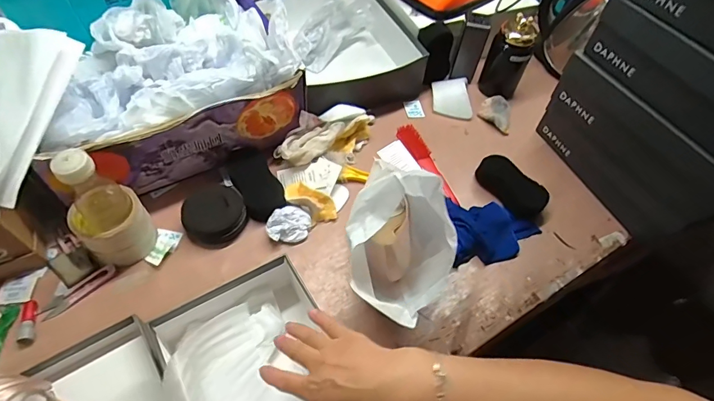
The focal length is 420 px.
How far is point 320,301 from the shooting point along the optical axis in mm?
592

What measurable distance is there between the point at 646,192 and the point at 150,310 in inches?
29.32

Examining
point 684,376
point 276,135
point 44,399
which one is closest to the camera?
point 44,399

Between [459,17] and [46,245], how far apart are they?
31.22 inches

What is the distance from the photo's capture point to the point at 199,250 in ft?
2.069

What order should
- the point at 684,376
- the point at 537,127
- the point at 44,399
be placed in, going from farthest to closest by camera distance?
the point at 684,376 > the point at 537,127 > the point at 44,399

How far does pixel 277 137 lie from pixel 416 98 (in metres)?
0.300

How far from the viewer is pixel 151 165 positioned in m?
0.628

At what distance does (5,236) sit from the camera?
21.01 inches

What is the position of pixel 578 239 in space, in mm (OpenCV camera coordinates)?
(355, 63, 674)

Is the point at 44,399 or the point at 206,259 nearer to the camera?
the point at 44,399

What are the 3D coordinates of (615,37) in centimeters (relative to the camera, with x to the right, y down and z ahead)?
(36.4, -22.9, 59.2)

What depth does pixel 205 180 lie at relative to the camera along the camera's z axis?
0.710 metres

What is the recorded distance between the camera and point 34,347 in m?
0.517

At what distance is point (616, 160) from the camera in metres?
0.666

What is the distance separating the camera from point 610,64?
61.5 centimetres

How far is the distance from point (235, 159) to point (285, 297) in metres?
0.263

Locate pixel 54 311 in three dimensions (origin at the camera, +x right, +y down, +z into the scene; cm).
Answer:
(-40.5, 14.9, 56.3)

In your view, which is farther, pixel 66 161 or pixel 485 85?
pixel 485 85

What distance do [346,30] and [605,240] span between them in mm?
630

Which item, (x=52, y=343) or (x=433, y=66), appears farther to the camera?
(x=433, y=66)

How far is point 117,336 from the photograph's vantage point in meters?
0.521

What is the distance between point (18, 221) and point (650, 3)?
0.859 meters
